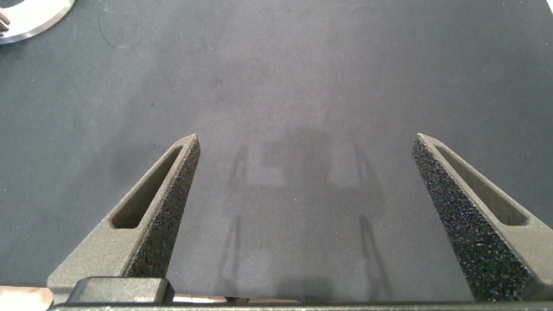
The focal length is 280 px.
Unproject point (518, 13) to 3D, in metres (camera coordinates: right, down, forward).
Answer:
(0.257, -0.155, 0.303)

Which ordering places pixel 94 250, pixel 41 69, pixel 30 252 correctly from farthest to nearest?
pixel 41 69
pixel 30 252
pixel 94 250

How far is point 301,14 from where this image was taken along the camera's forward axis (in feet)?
1.014

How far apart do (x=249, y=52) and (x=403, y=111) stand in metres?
0.163

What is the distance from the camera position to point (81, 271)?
0.216 feet

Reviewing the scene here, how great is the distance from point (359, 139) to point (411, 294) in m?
0.127

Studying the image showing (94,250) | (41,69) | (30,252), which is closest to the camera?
(94,250)

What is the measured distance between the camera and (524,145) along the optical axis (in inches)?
9.59

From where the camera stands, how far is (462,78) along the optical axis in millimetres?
272

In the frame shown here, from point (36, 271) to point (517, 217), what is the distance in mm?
295

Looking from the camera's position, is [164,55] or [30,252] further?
[164,55]

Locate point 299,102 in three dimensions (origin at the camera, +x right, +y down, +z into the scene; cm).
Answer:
(1.8, -5.1, 26.5)

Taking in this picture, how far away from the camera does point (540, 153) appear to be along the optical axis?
0.789 ft

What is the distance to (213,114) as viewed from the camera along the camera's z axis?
0.262m

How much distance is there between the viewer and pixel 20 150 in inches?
9.92

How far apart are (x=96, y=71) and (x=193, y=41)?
4.04 inches

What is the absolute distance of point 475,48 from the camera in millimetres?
285

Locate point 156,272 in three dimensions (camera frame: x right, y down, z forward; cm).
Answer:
(-3.6, 3.4, 8.2)

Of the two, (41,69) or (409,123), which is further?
(41,69)

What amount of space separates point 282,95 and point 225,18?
0.120 meters

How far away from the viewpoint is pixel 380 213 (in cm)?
22.4

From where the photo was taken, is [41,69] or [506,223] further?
[41,69]

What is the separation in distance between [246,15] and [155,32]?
0.102 metres
